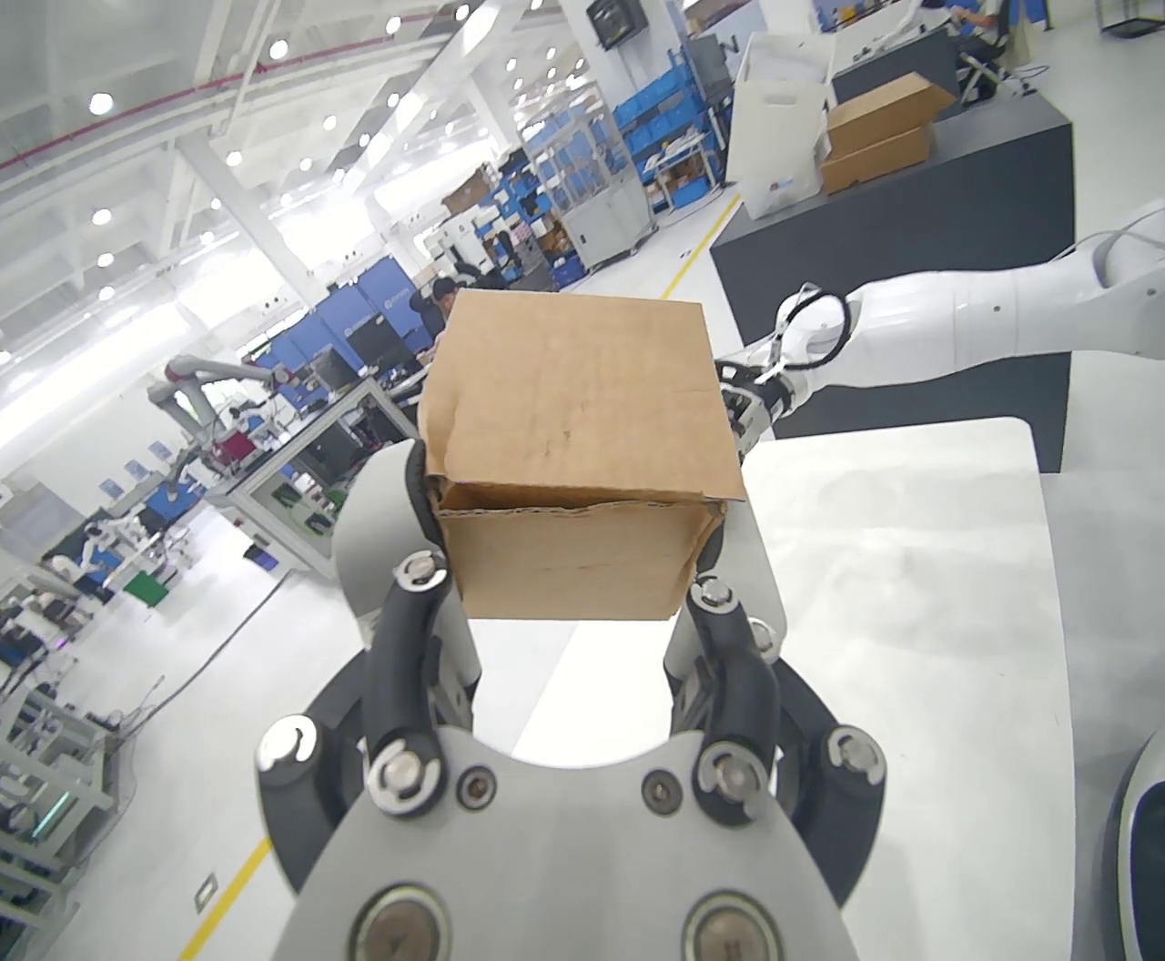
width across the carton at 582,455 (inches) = 3.0
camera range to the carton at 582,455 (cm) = 10.4
